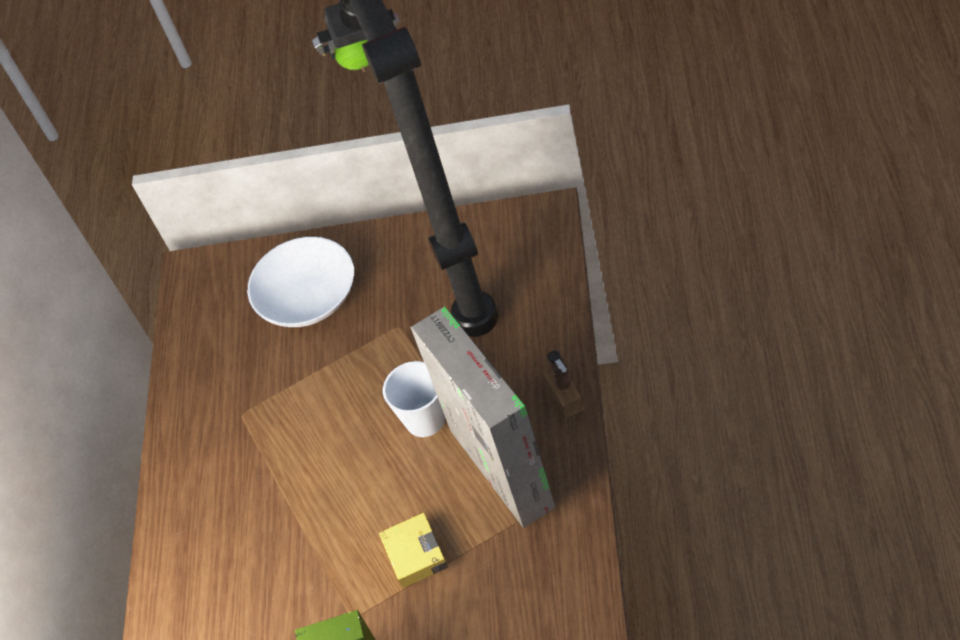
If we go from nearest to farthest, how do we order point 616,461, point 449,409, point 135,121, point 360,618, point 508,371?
point 360,618
point 449,409
point 508,371
point 616,461
point 135,121

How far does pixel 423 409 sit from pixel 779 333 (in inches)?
41.60

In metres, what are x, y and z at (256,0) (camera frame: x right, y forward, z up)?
(-0.584, 3.829, 0.835)

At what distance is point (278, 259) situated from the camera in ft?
8.039

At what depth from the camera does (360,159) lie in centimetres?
245.1

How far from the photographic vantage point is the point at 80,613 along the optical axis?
7.484 feet

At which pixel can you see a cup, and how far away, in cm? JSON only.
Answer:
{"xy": [414, 396], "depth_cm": 224.4}

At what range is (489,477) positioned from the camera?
83.77 inches

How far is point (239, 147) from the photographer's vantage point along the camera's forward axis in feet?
11.574

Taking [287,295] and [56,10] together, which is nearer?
[287,295]

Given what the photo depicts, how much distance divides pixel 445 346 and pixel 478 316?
33.3 cm

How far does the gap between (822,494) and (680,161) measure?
0.878 m

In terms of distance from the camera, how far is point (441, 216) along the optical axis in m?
2.097

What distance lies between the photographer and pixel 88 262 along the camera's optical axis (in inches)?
99.37

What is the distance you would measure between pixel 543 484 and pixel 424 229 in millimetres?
592

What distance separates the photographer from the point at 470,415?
196.2 centimetres

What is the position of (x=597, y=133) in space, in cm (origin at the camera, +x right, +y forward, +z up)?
(26.8, 334.3, 42.6)

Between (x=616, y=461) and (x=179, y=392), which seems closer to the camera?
(x=179, y=392)
